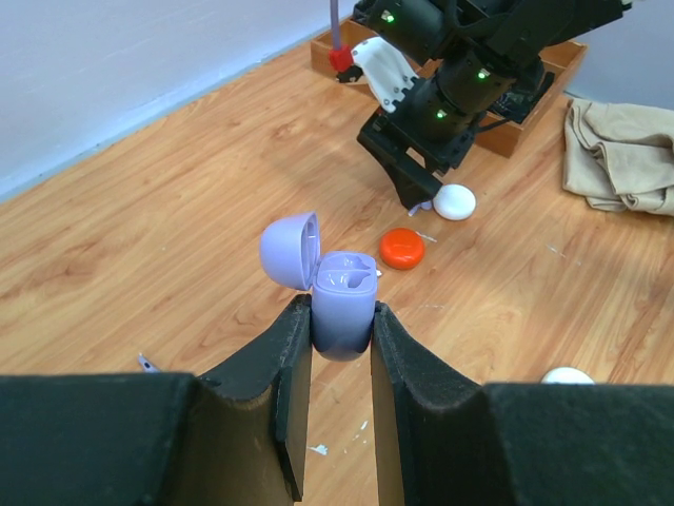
Along the viewing direction, how far away is pixel [191, 444]? Tell me briefly. Answer: Approximately 40 mm.
camera to pixel [544, 97] distance pls
Tell me briefly. Answer: Depth: 556 mm.
Pixel [280, 151] to pixel [191, 444], how far? Tell me briefly. Answer: 543 mm or so.
Give an estimate of the distance between pixel [647, 26] and pixel [453, 352]. Tell me briefly. Answer: ~580 mm
what depth is pixel [647, 26] at
Answer in a sentence. Answer: Its depth is about 594 mm.
What's the depth to pixel [280, 151]? Tell me briefly. Answer: Close to 555 mm.
Distance of pixel [627, 299] from the lens? Answer in a sentence. Answer: The depth is 429 mm.
How far away from the viewer does pixel [608, 332] sit? Tell me briefly. Answer: 408 mm or so.
